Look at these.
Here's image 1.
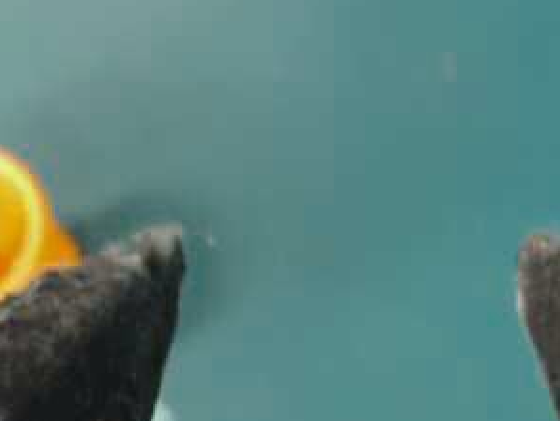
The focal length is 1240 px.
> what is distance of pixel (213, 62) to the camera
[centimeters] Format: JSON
{"value_cm": 45.0}
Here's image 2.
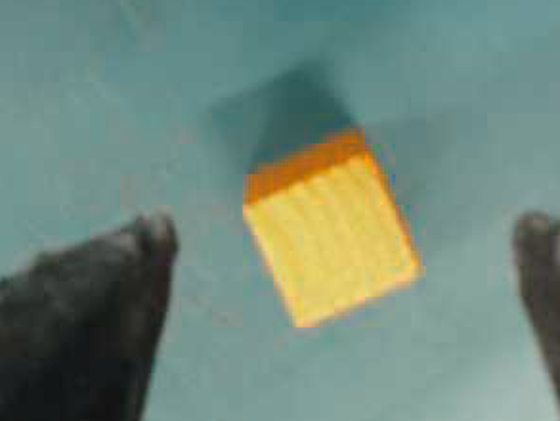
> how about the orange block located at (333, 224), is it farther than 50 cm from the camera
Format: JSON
{"value": false}
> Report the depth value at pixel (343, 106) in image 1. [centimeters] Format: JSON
{"value_cm": 43.5}
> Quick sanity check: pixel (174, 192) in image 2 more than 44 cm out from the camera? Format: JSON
{"value": false}
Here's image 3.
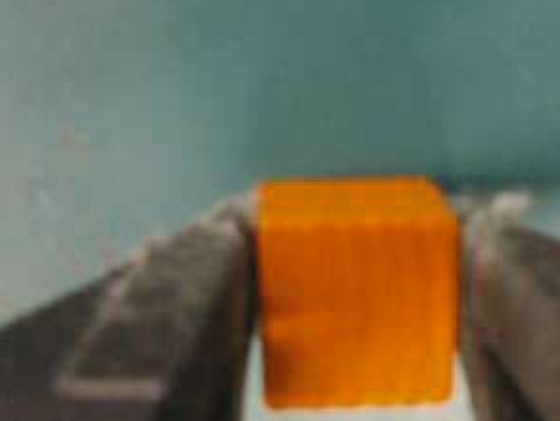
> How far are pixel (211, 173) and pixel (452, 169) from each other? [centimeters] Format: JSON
{"value_cm": 3.4}
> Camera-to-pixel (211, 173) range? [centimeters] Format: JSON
{"value_cm": 17.2}
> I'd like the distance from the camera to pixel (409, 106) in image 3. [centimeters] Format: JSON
{"value_cm": 17.1}
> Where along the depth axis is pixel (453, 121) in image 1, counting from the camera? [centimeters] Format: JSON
{"value_cm": 42.6}
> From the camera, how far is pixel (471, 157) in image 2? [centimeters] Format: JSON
{"value_cm": 24.6}
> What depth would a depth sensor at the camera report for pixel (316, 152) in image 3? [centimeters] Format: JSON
{"value_cm": 17.2}
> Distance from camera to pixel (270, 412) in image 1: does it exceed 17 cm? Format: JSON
{"value": true}
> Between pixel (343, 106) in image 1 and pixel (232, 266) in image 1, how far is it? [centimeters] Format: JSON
{"value_cm": 6.9}
